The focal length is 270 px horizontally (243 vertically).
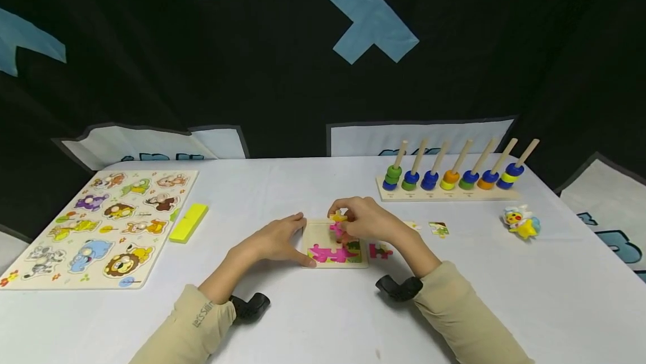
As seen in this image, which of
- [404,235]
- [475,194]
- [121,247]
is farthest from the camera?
[475,194]

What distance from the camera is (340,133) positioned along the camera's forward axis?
62.1cm

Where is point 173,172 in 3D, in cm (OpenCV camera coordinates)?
(-33.6, -2.4, 61.1)

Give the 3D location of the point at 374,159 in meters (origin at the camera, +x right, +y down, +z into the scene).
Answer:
(0.125, -0.059, 0.664)

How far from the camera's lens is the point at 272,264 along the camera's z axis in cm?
44.6

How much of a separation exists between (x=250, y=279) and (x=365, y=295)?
18.0cm

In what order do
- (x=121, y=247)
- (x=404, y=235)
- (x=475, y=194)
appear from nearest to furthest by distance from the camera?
(x=404, y=235)
(x=121, y=247)
(x=475, y=194)

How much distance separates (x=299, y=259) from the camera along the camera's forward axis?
16.75 inches

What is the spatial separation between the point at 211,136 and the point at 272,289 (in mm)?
395

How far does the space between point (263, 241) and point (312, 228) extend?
13.6 centimetres

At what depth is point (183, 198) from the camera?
0.549 m

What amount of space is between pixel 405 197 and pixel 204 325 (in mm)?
427

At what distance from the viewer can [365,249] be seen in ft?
1.540

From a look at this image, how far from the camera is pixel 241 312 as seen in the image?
0.349 m

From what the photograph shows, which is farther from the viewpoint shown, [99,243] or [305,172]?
[305,172]

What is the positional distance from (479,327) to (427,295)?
2.37 inches

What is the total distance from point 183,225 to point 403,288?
1.287 ft

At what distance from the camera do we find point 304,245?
0.475 metres

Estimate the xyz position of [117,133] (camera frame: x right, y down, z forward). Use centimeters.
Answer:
(-44.6, -11.8, 59.1)

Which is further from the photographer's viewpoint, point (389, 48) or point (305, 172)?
point (305, 172)

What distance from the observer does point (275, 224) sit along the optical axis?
1.378 ft

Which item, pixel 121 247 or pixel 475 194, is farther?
pixel 475 194

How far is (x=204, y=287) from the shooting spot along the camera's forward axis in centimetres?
33.8
